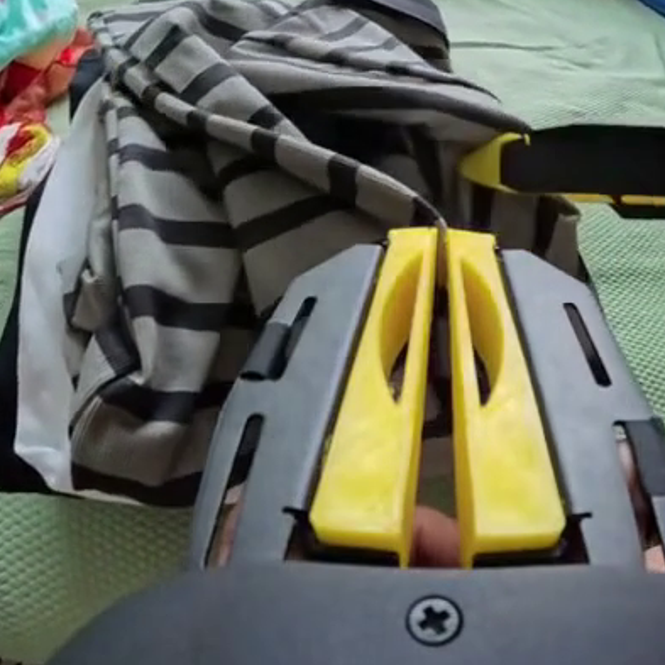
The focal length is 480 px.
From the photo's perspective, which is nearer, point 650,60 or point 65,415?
point 65,415

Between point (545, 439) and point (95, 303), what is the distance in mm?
152

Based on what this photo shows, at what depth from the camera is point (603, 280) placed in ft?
1.235

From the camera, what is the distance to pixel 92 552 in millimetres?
245

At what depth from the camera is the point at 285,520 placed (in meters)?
0.069

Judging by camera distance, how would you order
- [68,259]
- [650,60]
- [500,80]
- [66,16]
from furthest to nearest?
[650,60] > [500,80] > [66,16] > [68,259]

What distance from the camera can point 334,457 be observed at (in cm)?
7.6

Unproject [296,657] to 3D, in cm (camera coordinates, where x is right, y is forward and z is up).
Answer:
(-0.6, 5.1, -3.9)

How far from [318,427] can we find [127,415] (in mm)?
98

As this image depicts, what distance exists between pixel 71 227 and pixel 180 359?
9.0cm

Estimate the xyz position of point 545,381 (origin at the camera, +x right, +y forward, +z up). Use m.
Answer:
(0.037, 0.078, -0.010)

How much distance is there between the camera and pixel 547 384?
0.078m

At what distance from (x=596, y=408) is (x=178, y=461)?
5.51 inches

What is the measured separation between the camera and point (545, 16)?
0.817 metres

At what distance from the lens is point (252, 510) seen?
2.80 inches

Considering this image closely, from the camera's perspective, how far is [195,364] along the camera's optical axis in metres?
0.164

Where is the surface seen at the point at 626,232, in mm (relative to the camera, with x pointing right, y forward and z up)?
(297, 411, 96)

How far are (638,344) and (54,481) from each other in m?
0.399

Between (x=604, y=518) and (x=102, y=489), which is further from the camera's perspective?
(x=102, y=489)

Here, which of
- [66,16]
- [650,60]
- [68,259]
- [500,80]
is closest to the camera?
[68,259]

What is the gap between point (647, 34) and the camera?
33.69 inches

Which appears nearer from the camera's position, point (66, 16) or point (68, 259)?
point (68, 259)

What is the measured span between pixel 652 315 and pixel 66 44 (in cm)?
66.2
